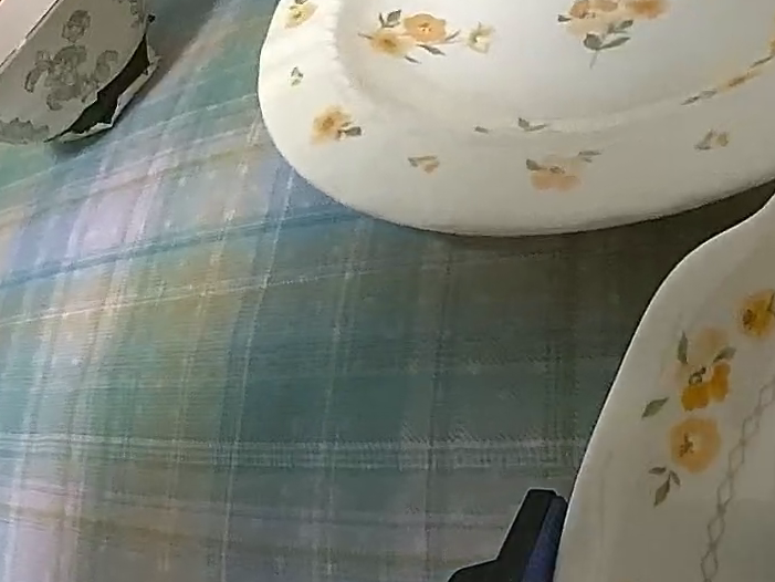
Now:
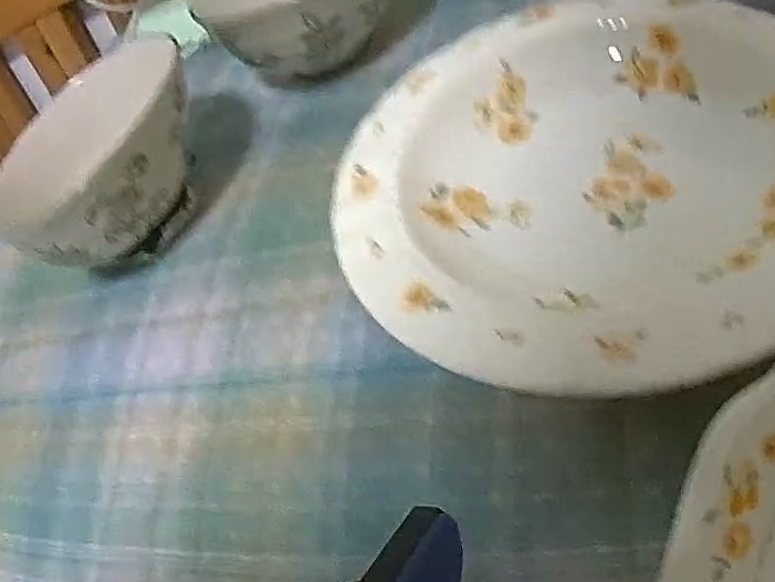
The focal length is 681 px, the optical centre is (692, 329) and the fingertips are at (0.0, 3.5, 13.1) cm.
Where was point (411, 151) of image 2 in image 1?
out of view
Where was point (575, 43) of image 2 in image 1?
out of view
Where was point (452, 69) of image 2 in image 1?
out of view
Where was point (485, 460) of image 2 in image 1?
[405, 322]
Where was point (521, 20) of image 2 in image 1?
out of view
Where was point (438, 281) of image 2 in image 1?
[357, 107]
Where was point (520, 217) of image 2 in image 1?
[481, 42]
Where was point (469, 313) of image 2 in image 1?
[383, 139]
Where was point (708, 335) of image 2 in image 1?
[679, 157]
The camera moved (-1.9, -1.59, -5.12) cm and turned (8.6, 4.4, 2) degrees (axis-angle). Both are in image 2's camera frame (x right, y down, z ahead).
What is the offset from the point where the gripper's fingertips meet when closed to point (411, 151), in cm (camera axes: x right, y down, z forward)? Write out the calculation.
Match in image 1: out of view, so can't triangulate
Depth by eye ≈ 24.0 cm
Right of the camera ≈ -10.8 cm
Down from the camera ≈ -6.9 cm
From the fingertips = (right, down, depth) − fingertips = (-10.8, -6.9, 24.0) − (0.0, 3.5, 13.1) = (-10.8, -10.4, 10.9) cm
Would closing now pinch that exact spot? no
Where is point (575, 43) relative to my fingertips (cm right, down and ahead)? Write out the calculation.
Match in image 1: out of view, so can't triangulate
Depth by eye ≈ 28.3 cm
Right of the camera ≈ -5.3 cm
Down from the camera ≈ -12.8 cm
From the fingertips = (right, down, depth) − fingertips = (-5.3, -12.8, 28.3) − (0.0, 3.5, 13.1) = (-5.3, -16.3, 15.2) cm
Would closing now pinch that exact spot? no
